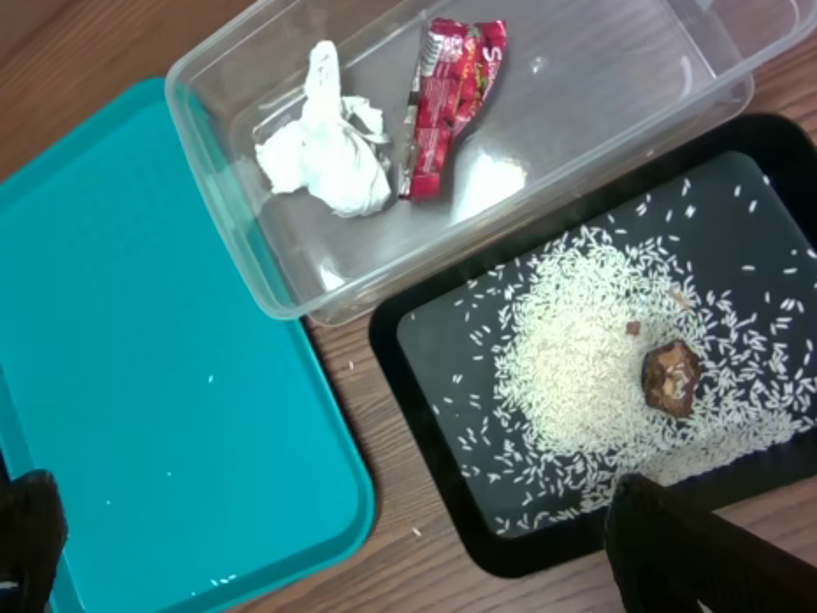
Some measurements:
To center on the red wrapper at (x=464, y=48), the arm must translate right.
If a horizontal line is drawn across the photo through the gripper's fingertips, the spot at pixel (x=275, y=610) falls below it.
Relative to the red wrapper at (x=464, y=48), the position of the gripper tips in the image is lower.
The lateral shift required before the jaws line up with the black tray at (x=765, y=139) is 25.2 cm right.
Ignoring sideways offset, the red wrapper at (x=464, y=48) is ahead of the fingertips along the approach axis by 34.5 cm.
